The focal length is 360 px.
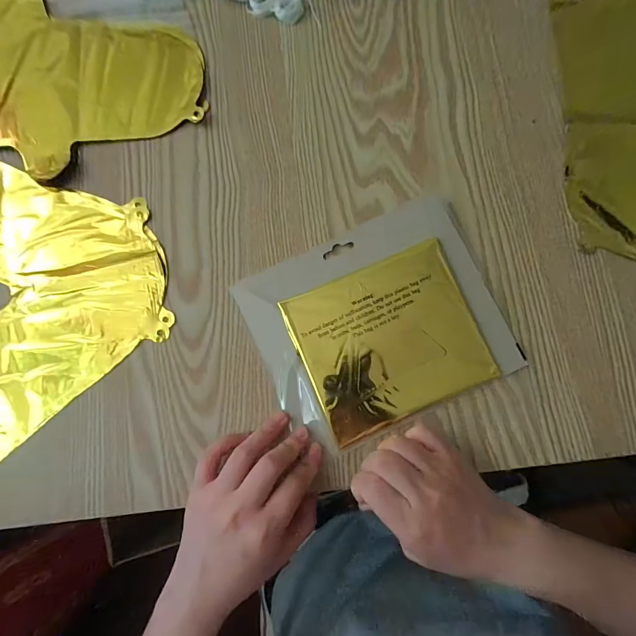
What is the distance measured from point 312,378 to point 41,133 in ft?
1.078

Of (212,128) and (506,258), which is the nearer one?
(506,258)

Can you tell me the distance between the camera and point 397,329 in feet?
0.941

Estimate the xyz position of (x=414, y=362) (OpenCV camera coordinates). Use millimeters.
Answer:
(77, 36, 286)

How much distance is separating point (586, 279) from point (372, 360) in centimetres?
19.5

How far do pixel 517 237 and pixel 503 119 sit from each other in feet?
0.377

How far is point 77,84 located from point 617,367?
1.761 ft

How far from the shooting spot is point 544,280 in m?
0.303

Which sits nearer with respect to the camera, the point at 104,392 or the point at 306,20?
the point at 104,392

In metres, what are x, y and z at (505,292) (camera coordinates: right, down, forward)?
(0.158, -0.021, 0.302)

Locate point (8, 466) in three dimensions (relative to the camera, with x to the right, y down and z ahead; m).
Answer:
(-0.245, 0.118, 0.286)

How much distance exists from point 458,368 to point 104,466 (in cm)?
28.9

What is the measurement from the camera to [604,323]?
0.968ft

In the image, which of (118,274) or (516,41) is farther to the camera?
(516,41)

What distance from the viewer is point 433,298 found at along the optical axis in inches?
11.44

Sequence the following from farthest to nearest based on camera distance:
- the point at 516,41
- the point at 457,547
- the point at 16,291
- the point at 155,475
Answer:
the point at 516,41 → the point at 16,291 → the point at 155,475 → the point at 457,547

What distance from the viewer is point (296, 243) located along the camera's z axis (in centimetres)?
31.3

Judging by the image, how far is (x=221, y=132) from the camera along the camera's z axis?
0.336 metres

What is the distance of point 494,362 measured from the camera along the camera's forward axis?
11.26 inches

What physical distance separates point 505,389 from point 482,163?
20.0 cm

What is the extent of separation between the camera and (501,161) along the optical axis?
0.324 meters

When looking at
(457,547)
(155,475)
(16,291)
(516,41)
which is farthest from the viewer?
(516,41)

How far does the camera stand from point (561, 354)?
0.290 m
